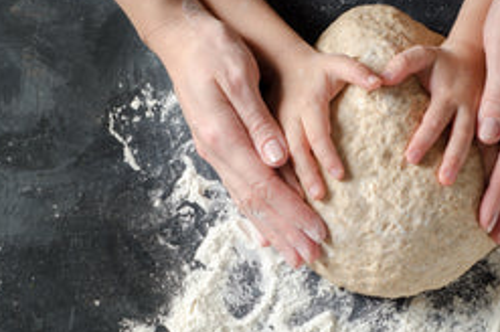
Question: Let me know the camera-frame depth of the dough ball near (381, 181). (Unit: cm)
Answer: 64.7 centimeters

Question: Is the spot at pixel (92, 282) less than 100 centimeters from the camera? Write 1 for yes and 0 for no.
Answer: 1

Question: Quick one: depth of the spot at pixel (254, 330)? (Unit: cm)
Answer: 75.0 centimeters

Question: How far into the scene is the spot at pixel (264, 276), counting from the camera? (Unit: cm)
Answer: 74.8 centimeters

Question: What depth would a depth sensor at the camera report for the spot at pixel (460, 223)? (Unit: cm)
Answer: 65.7 centimeters

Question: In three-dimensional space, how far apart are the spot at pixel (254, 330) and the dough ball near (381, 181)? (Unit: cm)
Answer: 17.0 centimeters

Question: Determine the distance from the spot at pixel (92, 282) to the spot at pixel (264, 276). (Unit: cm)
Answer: 13.5 centimeters

